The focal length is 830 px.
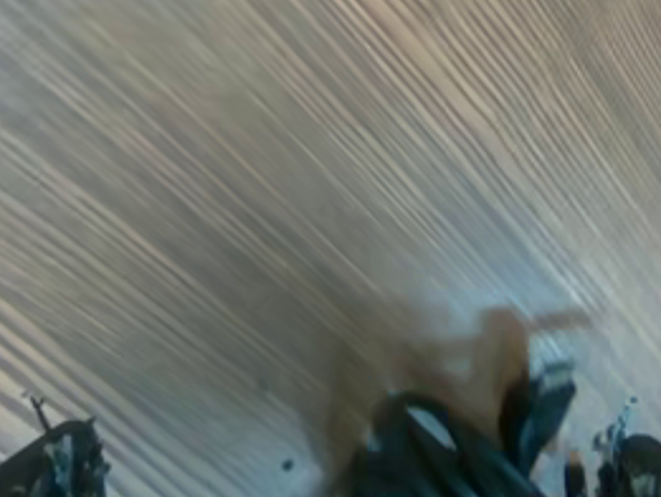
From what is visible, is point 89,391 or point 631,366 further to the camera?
point 631,366

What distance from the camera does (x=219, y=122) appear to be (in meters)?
0.225

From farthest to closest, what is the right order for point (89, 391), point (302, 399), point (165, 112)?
point (302, 399), point (89, 391), point (165, 112)

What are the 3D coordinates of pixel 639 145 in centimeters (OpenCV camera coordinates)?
(10.7, -3.5, 27.7)

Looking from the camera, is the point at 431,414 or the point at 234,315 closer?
the point at 234,315

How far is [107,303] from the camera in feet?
0.765

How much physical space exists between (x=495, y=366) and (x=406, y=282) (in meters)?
0.051

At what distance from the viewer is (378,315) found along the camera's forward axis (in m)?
0.265

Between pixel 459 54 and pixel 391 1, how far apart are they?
0.028 m

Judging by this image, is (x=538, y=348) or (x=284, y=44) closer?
(x=284, y=44)

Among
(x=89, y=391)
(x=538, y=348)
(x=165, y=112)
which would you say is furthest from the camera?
(x=538, y=348)

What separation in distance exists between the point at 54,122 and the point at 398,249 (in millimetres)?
109

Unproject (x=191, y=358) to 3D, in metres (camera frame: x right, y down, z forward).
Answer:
(-0.041, 0.032, 0.248)

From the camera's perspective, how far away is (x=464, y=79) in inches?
9.67

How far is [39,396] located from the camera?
0.237 metres

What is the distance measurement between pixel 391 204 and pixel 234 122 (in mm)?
56

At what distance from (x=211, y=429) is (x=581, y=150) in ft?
0.489

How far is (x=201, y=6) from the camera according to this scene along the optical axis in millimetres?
212

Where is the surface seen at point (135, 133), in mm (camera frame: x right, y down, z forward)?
(-51, -31, 219)

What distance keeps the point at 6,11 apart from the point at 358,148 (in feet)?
0.332

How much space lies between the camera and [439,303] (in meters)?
0.271

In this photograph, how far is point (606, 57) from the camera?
0.260 metres

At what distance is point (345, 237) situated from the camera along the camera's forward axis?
9.89 inches
